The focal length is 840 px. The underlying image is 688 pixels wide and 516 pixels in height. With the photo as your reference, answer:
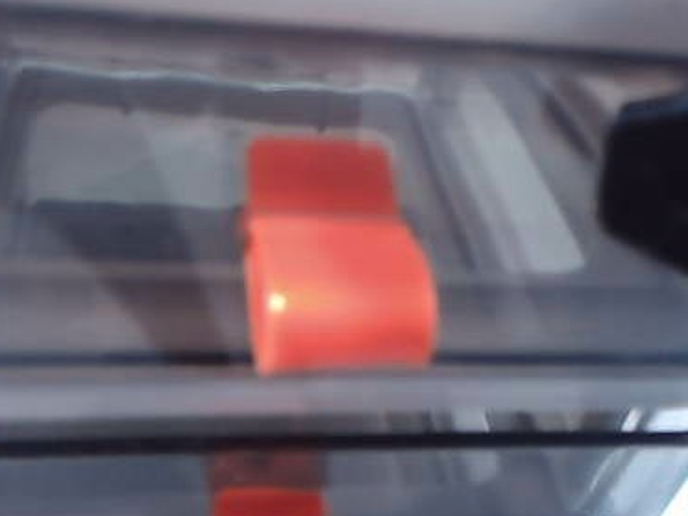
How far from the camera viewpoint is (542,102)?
0.097 m

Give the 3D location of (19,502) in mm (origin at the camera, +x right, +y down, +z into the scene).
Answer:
(-48, 36, 125)

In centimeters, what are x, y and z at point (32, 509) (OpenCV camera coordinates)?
(-4.6, 3.8, 12.6)

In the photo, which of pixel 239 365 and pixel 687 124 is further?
pixel 239 365

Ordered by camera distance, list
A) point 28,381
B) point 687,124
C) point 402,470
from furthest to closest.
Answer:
point 402,470 → point 28,381 → point 687,124

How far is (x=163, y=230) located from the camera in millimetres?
101

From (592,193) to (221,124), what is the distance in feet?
0.153

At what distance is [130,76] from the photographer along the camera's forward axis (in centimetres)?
8.9

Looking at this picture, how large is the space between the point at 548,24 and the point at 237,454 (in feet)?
0.240

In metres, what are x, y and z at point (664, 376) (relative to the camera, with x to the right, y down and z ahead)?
(0.048, 0.018, 0.127)

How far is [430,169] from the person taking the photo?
0.100m

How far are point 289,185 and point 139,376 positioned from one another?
36 millimetres

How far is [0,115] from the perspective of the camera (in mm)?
91

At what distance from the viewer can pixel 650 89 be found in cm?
9.7

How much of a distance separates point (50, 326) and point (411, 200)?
49mm

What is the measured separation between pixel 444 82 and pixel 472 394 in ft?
0.165

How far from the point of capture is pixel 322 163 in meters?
0.097

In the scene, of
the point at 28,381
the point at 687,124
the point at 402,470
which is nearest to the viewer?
the point at 687,124

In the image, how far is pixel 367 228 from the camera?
0.314 feet

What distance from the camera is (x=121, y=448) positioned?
4.67 inches

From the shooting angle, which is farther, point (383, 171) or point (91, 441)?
point (91, 441)

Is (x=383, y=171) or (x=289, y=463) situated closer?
(x=383, y=171)
